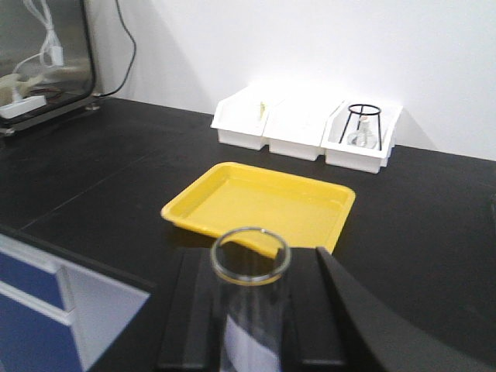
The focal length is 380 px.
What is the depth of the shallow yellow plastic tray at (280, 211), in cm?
76.5
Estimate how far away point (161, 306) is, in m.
0.088
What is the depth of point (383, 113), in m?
1.060
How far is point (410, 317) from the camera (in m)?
0.544
